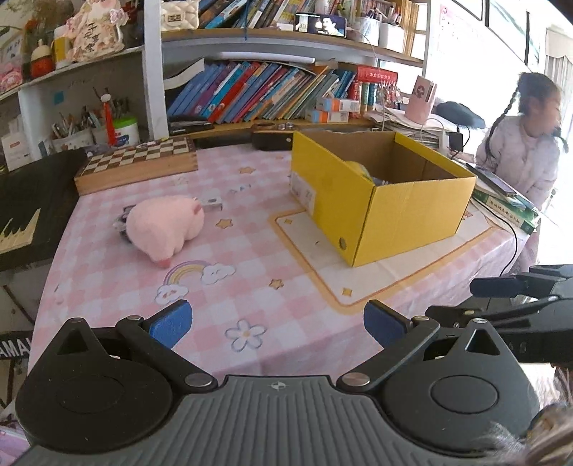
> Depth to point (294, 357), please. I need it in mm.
Around 253 mm.
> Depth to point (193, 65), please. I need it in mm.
Around 568 mm.
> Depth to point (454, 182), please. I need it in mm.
Around 309 mm.
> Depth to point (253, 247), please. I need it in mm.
Around 363 mm.
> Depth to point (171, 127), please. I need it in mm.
Around 639 mm.
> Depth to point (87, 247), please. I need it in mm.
Around 344 mm.
